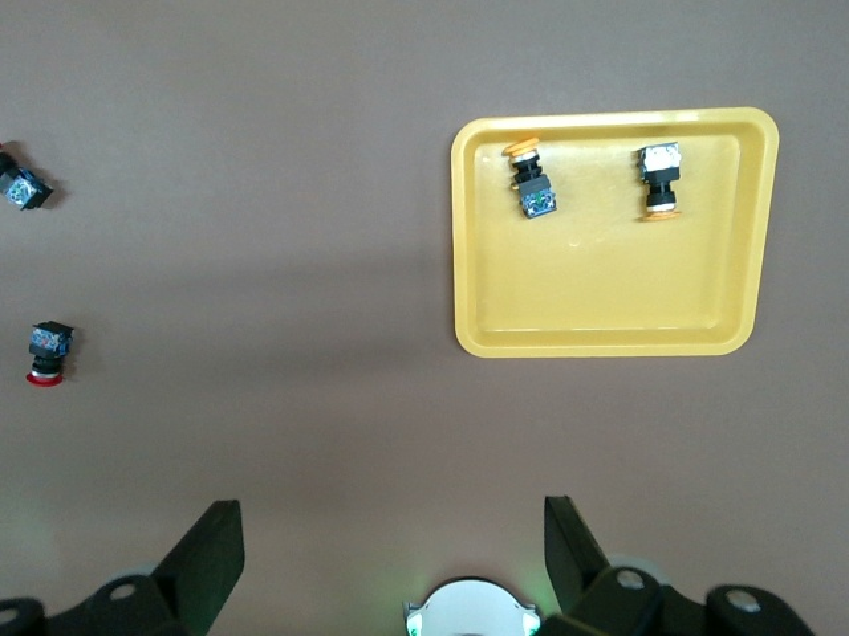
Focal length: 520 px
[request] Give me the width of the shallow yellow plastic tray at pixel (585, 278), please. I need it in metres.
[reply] 0.333 metres
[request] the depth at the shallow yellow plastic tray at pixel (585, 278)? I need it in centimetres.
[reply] 59.4 centimetres
